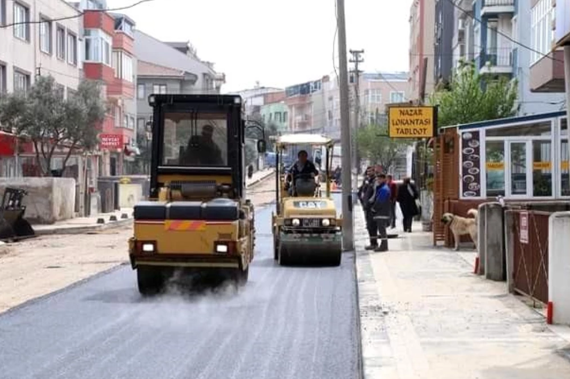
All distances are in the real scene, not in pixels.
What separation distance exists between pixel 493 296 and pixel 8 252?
14.1 meters

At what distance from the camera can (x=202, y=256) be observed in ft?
45.6

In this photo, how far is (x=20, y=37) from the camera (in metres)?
41.4

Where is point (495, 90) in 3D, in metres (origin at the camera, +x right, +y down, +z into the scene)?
(7.39, -3.46, 33.59)

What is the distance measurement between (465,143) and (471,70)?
14.1 meters

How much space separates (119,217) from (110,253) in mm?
15923

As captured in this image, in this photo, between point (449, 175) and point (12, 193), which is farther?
point (12, 193)

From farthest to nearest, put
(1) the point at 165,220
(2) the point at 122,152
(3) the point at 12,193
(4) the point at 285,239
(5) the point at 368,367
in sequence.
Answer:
(2) the point at 122,152 > (3) the point at 12,193 > (4) the point at 285,239 > (1) the point at 165,220 > (5) the point at 368,367

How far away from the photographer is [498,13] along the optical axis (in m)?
39.2

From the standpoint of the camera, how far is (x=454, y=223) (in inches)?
848

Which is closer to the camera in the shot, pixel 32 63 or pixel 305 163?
pixel 305 163

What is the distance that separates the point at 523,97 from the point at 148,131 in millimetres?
24342

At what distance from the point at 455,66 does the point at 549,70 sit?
28.1 m

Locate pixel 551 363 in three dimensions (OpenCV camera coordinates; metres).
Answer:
(2.48, 1.62, 8.89)

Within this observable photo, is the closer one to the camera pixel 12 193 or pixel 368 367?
pixel 368 367

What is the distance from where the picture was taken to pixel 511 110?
34.3 meters

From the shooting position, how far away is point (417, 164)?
39.0 meters

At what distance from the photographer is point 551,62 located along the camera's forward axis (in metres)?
24.6

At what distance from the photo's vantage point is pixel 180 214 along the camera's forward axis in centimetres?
1384

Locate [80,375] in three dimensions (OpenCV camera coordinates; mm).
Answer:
(-1805, 1647, 8445)

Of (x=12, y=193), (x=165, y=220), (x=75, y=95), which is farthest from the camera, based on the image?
(x=75, y=95)

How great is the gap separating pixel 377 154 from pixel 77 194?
147ft

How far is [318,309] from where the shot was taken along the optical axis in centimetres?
1288
